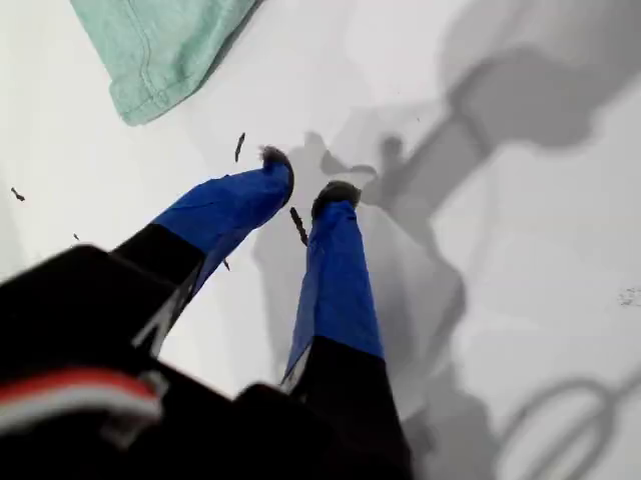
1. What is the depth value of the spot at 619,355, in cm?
16.5 centimetres
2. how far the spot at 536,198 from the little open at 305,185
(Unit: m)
0.085 metres
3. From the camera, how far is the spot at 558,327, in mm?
171 millimetres
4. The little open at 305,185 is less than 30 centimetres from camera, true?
yes
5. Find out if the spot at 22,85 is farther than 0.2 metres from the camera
yes
